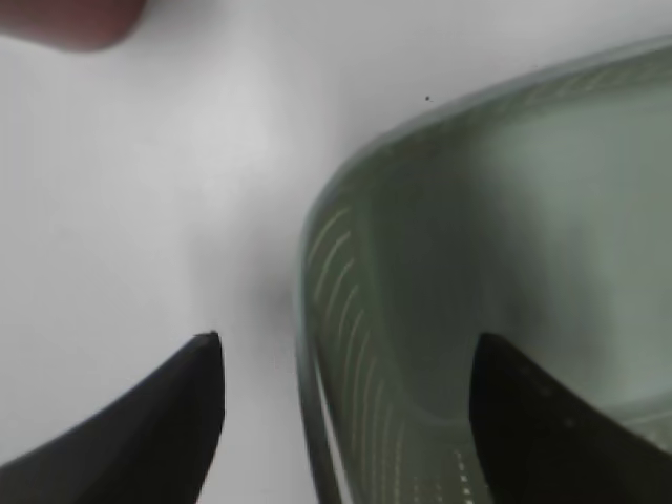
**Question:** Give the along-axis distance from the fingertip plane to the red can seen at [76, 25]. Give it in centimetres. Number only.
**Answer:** 5.1

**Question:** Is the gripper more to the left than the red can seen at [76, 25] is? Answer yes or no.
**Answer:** No

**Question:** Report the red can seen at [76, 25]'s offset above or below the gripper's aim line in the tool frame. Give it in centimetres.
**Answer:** up: 7.5

